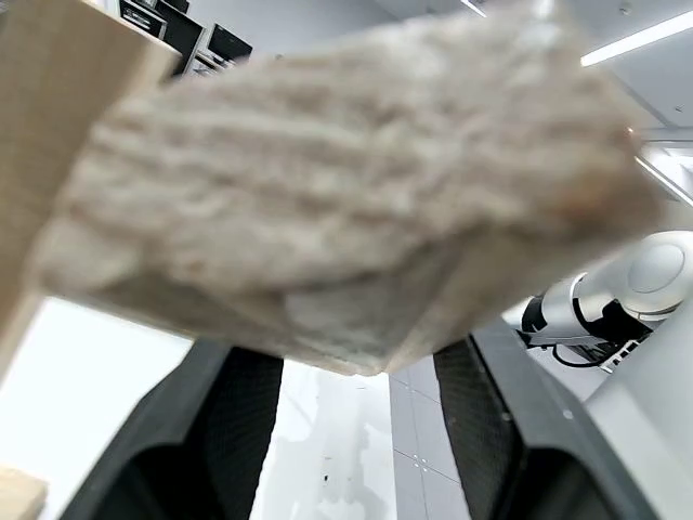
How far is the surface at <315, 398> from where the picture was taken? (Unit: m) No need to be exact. Around 0.36m.
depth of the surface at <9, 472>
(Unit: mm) The camera is 161mm from the surface at <9, 472>.
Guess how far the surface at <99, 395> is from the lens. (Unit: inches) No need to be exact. 10in or so.
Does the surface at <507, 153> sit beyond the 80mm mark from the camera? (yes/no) no
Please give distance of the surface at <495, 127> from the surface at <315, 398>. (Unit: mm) ~356mm
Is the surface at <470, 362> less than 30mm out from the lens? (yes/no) no
